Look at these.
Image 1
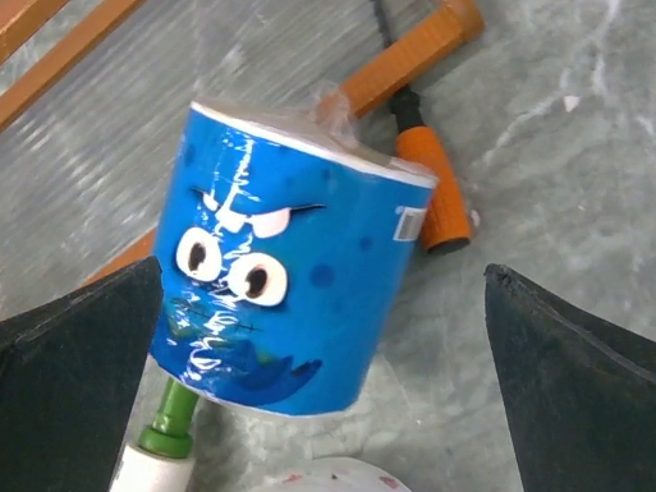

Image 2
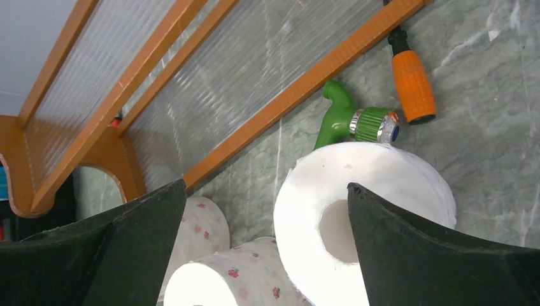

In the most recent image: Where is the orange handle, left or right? right
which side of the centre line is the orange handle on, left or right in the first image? right
